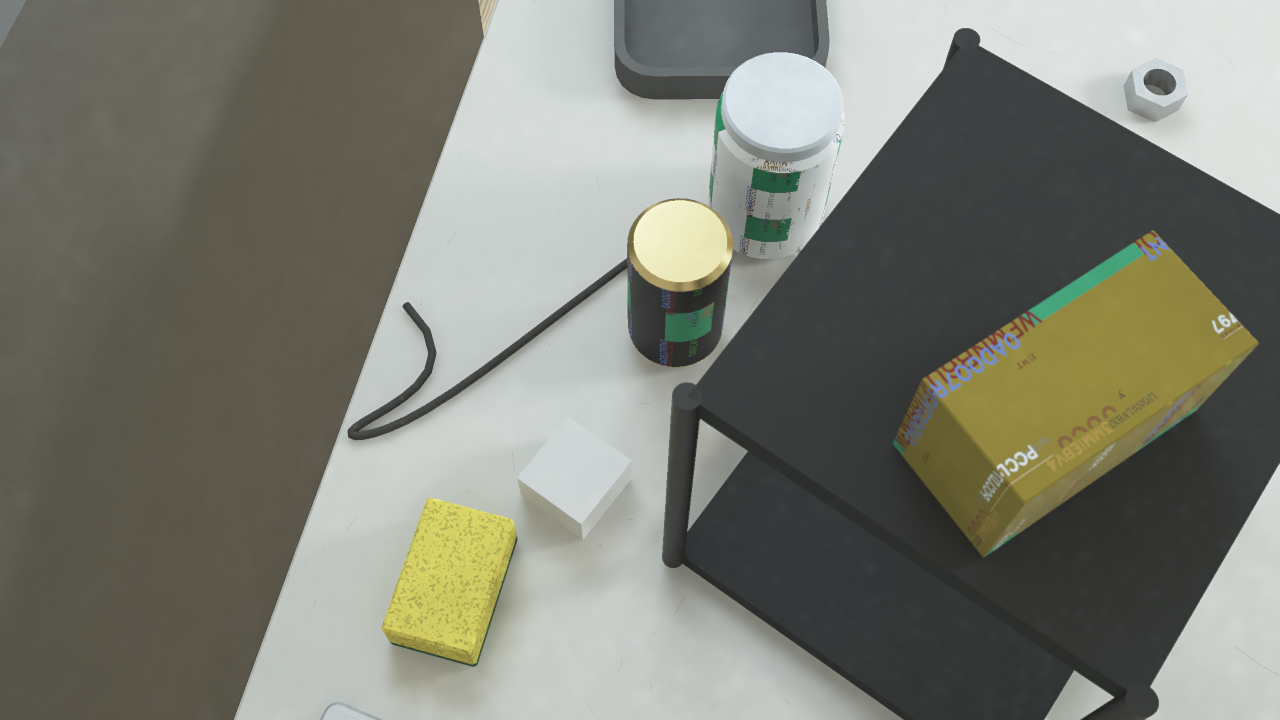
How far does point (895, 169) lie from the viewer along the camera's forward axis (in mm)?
731

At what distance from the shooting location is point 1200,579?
0.641 m

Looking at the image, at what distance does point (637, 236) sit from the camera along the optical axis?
880 millimetres

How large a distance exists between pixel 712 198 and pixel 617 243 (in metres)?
0.078

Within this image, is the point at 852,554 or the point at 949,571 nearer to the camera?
the point at 949,571

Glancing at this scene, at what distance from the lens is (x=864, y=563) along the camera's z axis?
0.902 metres

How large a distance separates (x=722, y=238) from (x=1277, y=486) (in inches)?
16.15

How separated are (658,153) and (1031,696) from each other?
461 millimetres

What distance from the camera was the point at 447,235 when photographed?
1.019 meters

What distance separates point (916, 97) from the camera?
42.14 inches

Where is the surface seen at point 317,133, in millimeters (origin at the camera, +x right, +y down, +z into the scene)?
(-322, -226, 1414)

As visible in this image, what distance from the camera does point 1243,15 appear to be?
1104 mm

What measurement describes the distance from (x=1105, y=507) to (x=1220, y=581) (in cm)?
31.3

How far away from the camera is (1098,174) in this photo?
0.731 meters

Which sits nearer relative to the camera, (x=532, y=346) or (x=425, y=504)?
(x=425, y=504)

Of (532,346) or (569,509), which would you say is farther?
(532,346)

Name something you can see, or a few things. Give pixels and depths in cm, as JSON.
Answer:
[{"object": "can", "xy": [678, 281], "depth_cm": 86.7}]

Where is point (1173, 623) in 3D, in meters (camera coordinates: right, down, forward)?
(0.238, 0.118, 0.633)
